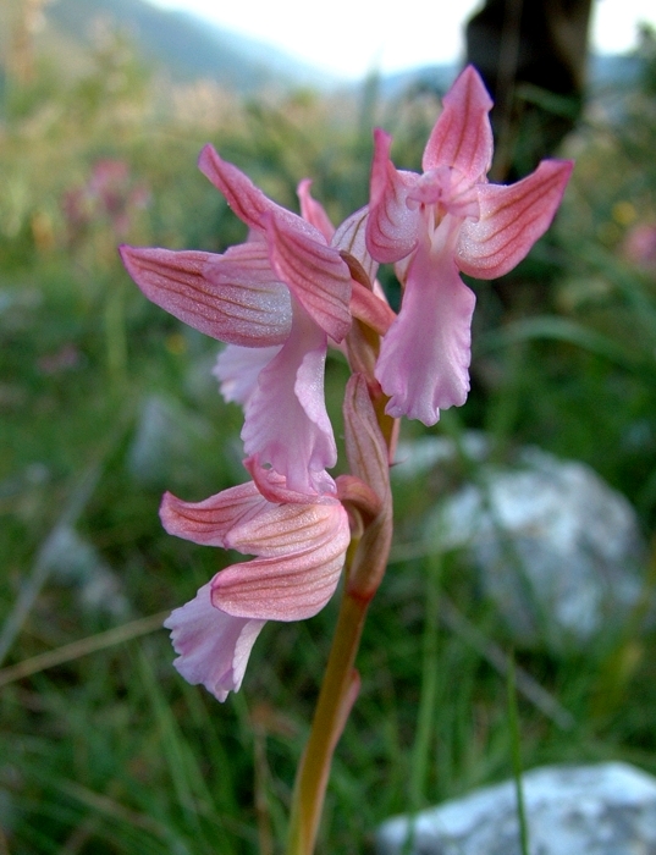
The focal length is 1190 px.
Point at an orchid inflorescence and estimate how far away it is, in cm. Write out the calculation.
Pixel: (286, 365)
Endpoints: (194, 683), (469, 66)
Apparent size = √((469 - 194)² + (683 - 66)²) = 676 px
True size ≈ 6.3 cm
Distance = focal length · true size / apparent size = 1190 · 6.3 / 676 = 11.1 cm
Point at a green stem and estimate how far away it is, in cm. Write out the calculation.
Pixel: (328, 727)
Endpoints: (296, 854), (354, 597)
Apparent size = √((354 - 296)² + (854 - 597)²) = 263 px
True size ≈ 2.7 cm
Distance = focal length · true size / apparent size = 1190 · 2.7 / 263 = 12.2 cm
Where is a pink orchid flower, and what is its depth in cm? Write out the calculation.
Pixel: (447, 247)
Endpoints: (411, 418), (481, 81)
Apparent size = √((481 - 411)² + (418 - 81)²) = 344 px
True size ≈ 3.1 cm
Distance = focal length · true size / apparent size = 1190 · 3.1 / 344 = 10.7 cm
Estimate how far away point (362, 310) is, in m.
0.111
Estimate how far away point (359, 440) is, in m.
0.114
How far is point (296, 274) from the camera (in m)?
0.105
